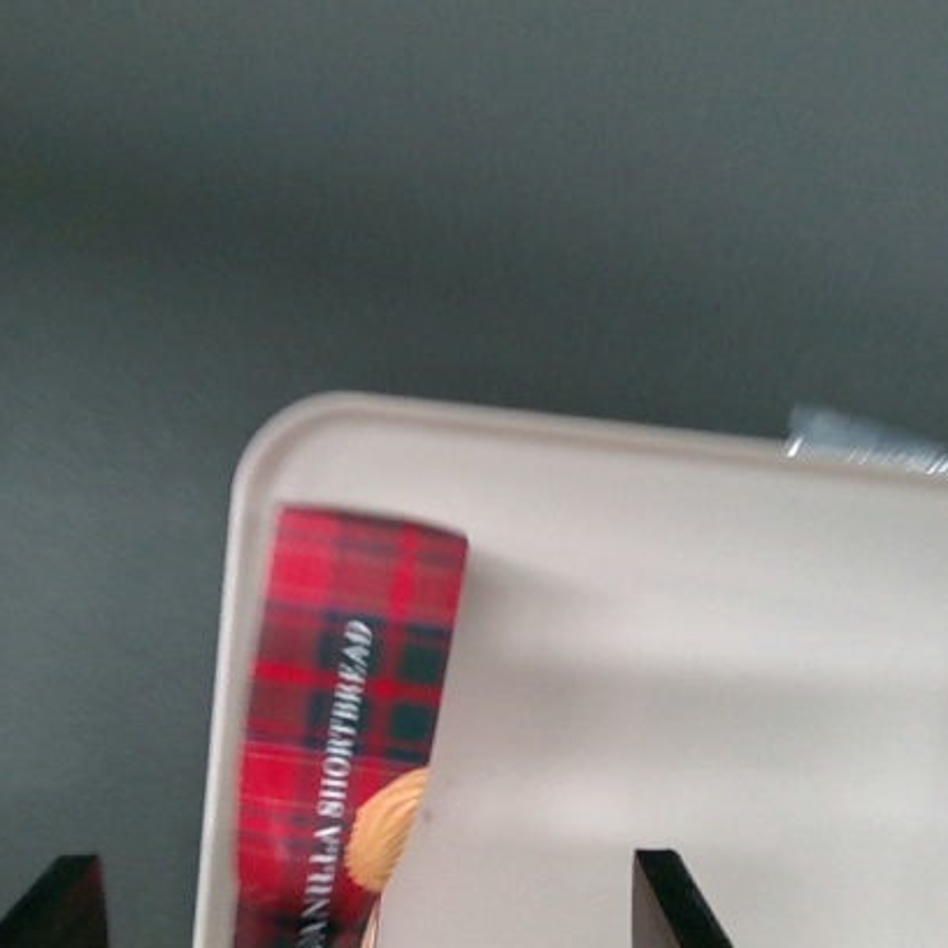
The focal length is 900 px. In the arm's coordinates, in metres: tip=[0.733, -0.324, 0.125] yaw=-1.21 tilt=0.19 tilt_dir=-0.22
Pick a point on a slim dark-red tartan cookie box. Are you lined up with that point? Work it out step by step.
Slim dark-red tartan cookie box: at (335, 788)
Going straight down, the gripper lands at: (359, 832)
Offset right in the image: about -0.004 m
Offset up in the image: about 0.009 m
Image right, in the arm's axes = (cos(yaw), sin(yaw)) = (cos(-1.21), sin(-1.21)) = (0.353, -0.936)
Image up, in the arm's axes = (-sin(yaw), cos(yaw)) = (0.936, 0.353)
Move = offset right * image right + offset up * image up = -0.004 * (0.353, -0.936) + 0.009 * (0.936, 0.353) = (0.007, 0.007) m
New position = tip + move = (0.733, -0.324) + (0.007, 0.007) = (0.740, -0.317) m
Distance to move = sqrt(0.007^2 + 0.007^2) = 0.010 m
Lined up (within 0.02 m)? 0.010 < 0.02, so yes
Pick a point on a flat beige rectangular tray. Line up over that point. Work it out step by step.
Flat beige rectangular tray: at (774, 695)
Going straight down, the gripper lands at: (359, 832)
Offset right in the image: about 0.138 m
Offset up in the image: about 0.009 m
Image right, in the arm's axes = (cos(yaw), sin(yaw)) = (cos(-1.21), sin(-1.21)) = (0.353, -0.936)
Image up, in the arm's axes = (-sin(yaw), cos(yaw)) = (0.936, 0.353)
Move = offset right * image right + offset up * image up = 0.138 * (0.353, -0.936) + 0.009 * (0.936, 0.353) = (0.057, -0.126) m
New position = tip + move = (0.733, -0.324) + (0.057, -0.126) = (0.790, -0.450) m
Distance to move = sqrt(0.057^2 + (-0.126)^2) = 0.138 m
Lined up before the move (within 0.02 m)? 0.138 >= 0.02, so no
